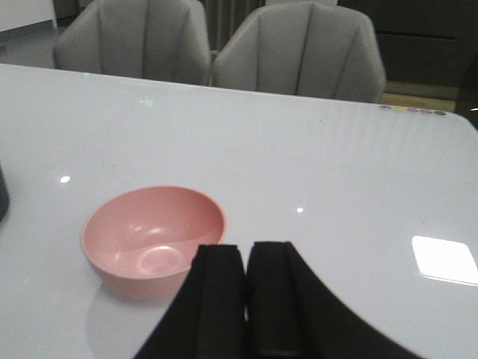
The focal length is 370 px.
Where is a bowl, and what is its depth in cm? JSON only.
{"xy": [142, 238], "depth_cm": 39.9}
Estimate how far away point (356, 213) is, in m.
0.48
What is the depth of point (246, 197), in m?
0.50
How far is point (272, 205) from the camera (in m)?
0.49
